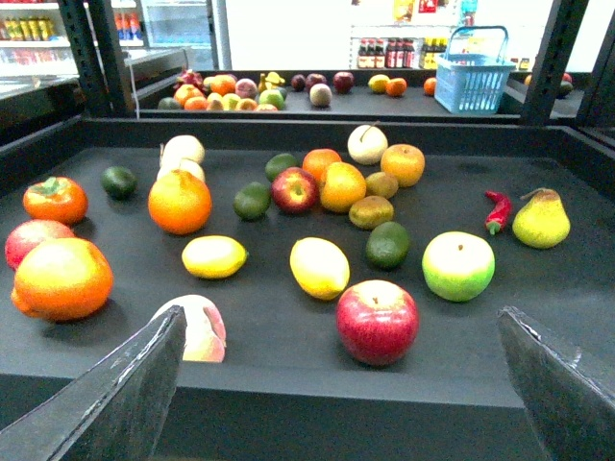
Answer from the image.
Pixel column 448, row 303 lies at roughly 47.3 cm from the camera.
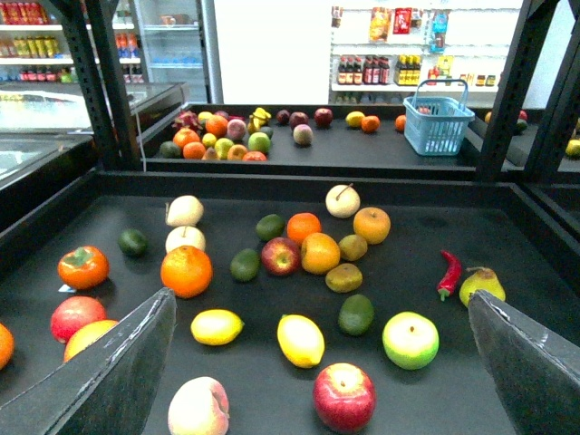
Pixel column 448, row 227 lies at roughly 91.7 cm from the camera.
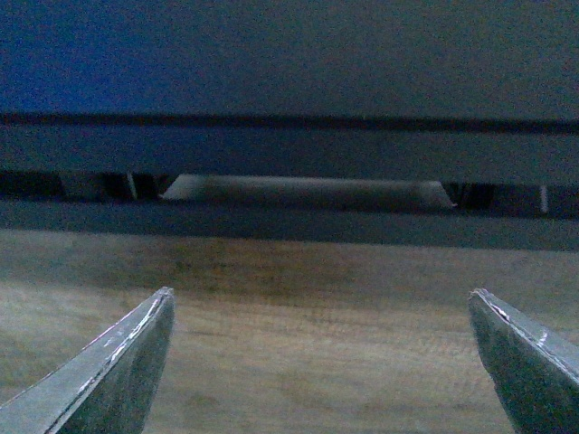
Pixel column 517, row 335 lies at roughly 8.1 cm from the camera.
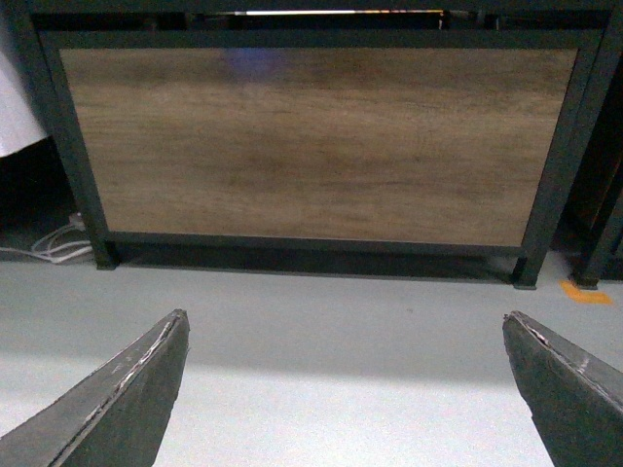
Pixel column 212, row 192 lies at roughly 86.4 cm from the camera.
